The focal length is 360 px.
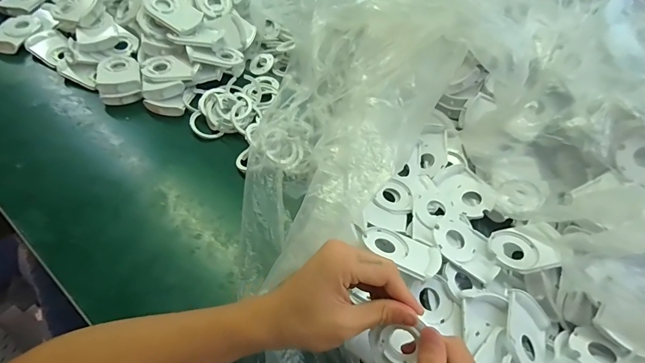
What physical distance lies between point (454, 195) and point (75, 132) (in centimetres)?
52.1

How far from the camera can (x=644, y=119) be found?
389 millimetres

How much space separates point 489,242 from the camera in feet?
1.35

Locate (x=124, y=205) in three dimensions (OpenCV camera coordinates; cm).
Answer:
(-23.8, 2.8, 43.1)

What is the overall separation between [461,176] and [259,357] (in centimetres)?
33.4

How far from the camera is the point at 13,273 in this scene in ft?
3.43

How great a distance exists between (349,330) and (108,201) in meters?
0.34

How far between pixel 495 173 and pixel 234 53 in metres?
0.43

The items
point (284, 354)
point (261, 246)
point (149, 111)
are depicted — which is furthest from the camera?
point (149, 111)

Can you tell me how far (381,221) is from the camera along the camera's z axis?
429 millimetres

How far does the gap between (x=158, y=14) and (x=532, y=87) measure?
540 mm

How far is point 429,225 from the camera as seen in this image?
41.9 centimetres

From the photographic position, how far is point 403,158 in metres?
0.43

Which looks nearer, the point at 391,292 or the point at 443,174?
the point at 391,292

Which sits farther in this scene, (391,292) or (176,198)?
(176,198)

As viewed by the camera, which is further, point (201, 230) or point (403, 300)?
point (201, 230)

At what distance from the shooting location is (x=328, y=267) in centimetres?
26.5

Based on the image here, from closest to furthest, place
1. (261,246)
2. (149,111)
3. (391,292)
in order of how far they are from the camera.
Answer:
(391,292)
(261,246)
(149,111)

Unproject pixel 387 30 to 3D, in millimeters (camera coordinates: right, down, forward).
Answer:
(85, -195, 466)

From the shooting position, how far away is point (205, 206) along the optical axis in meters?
0.44

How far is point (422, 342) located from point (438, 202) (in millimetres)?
217

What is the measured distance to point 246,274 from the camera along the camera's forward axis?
15.01 inches

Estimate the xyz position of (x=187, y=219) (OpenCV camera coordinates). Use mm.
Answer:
(-161, 46, 428)
